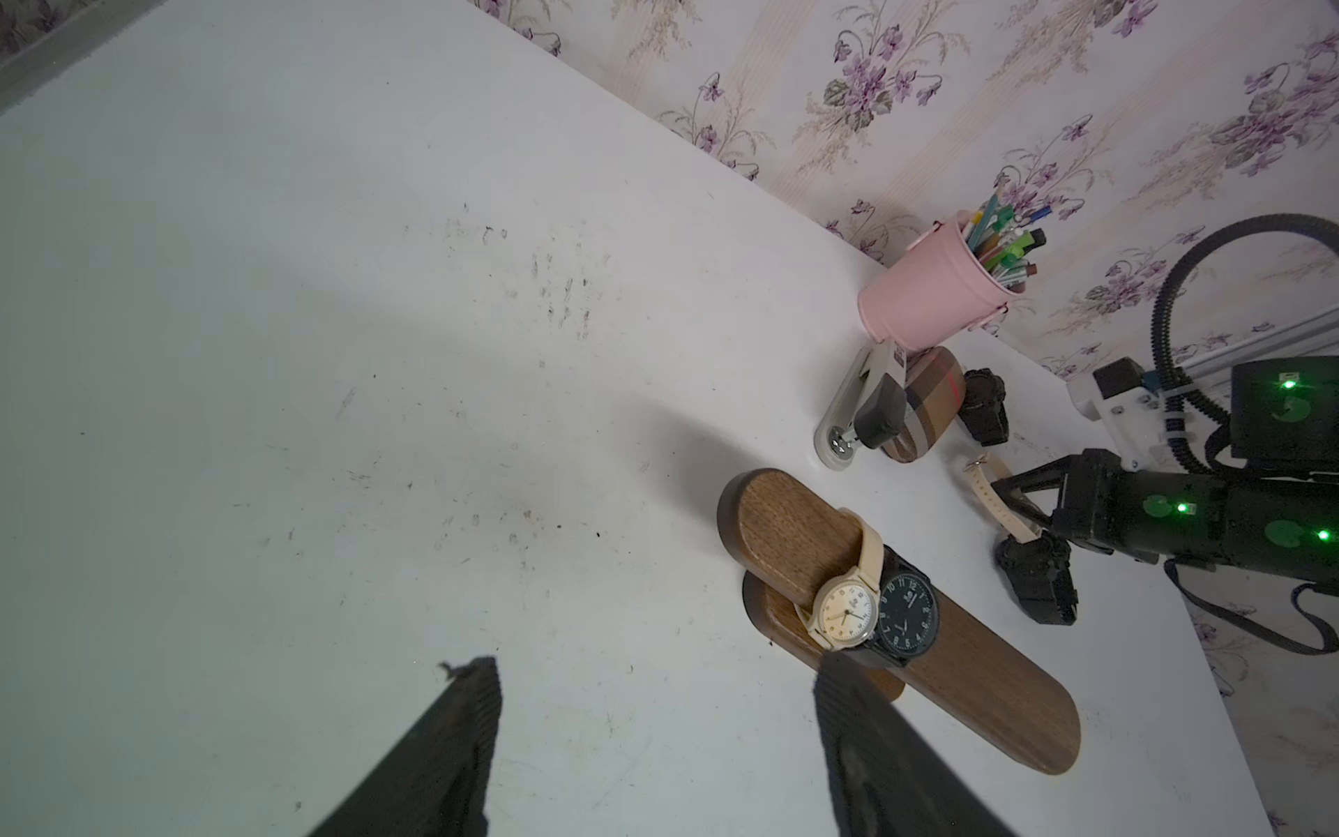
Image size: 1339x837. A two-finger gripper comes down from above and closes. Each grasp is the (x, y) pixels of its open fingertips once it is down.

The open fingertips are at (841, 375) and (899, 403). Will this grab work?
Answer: Yes

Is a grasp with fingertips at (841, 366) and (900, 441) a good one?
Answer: Yes

